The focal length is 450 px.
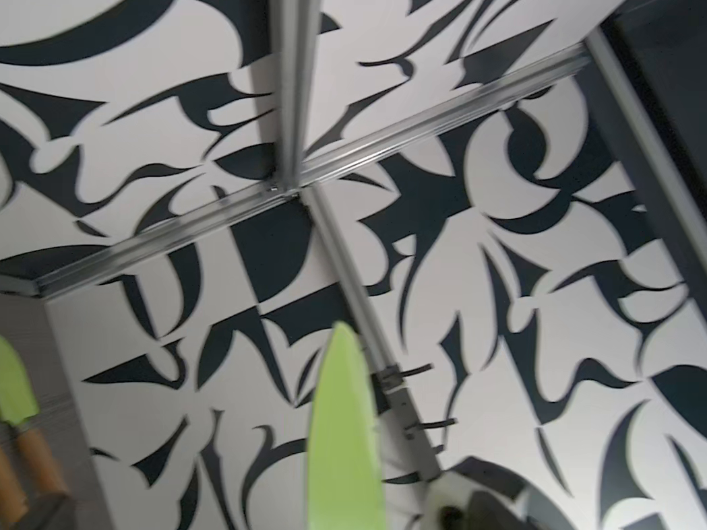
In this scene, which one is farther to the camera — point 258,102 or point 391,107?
point 391,107

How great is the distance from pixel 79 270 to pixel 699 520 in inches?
39.20

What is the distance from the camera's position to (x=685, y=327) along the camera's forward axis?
0.814 m

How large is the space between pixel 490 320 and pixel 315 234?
30.1cm

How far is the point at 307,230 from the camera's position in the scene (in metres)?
0.748

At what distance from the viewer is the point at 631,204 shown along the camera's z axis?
0.829 meters

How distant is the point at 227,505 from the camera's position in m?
0.676

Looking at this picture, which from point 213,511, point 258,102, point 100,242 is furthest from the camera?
point 213,511

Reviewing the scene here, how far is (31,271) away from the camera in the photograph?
0.588 metres

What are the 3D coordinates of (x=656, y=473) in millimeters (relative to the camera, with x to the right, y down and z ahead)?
(434, 291, 777)

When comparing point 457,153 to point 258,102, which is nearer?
point 258,102

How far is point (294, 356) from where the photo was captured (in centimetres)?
72.0

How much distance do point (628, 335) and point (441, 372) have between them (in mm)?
290

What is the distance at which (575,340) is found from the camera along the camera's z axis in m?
0.785

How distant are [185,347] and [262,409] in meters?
0.155

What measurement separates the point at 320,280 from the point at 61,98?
0.475 m

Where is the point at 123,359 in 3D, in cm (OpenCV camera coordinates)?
(-37.1, 14.4, 67.3)

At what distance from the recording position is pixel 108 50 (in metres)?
0.310

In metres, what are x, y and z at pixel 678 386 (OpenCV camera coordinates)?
(0.474, 0.173, 0.799)

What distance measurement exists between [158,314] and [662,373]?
78.3 centimetres

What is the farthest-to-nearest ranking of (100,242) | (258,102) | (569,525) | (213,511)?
(569,525) > (213,511) > (100,242) > (258,102)

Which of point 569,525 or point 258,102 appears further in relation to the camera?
point 569,525

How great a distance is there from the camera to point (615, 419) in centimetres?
77.8
